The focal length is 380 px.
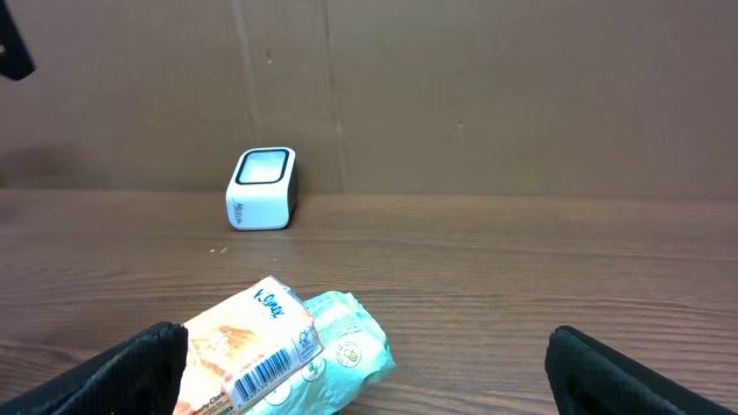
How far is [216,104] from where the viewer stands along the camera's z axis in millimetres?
635

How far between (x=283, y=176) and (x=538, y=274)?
35.7cm

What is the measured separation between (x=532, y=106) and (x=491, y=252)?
23.4 centimetres

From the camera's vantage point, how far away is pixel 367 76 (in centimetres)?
57.0

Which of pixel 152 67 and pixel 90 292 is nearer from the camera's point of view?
pixel 90 292

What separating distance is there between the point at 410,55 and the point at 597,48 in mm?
249

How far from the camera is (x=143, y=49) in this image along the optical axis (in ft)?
2.023

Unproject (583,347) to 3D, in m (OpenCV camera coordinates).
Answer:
(0.046, 0.030, 0.080)

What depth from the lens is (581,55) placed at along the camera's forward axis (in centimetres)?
50.7

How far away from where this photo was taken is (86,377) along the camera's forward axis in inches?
2.57

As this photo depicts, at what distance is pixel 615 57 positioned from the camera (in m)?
0.501

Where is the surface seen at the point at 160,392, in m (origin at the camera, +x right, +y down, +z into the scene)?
(-0.048, 0.042, 0.085)

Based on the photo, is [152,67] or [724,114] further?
[152,67]

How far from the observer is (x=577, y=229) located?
1.661 ft

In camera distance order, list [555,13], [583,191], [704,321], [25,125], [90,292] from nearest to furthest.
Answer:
1. [704,321]
2. [90,292]
3. [555,13]
4. [583,191]
5. [25,125]

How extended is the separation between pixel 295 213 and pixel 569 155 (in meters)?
0.427

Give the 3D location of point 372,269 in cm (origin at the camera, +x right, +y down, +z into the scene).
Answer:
(0.4, 7.4, 44.8)

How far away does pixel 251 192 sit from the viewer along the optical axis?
20.72 inches

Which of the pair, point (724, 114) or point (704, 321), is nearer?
point (704, 321)

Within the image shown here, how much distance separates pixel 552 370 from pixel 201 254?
48.8 centimetres

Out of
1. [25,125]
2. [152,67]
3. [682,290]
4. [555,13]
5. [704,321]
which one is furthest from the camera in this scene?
[25,125]

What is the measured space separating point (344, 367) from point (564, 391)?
0.395 ft

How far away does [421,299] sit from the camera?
0.394 meters
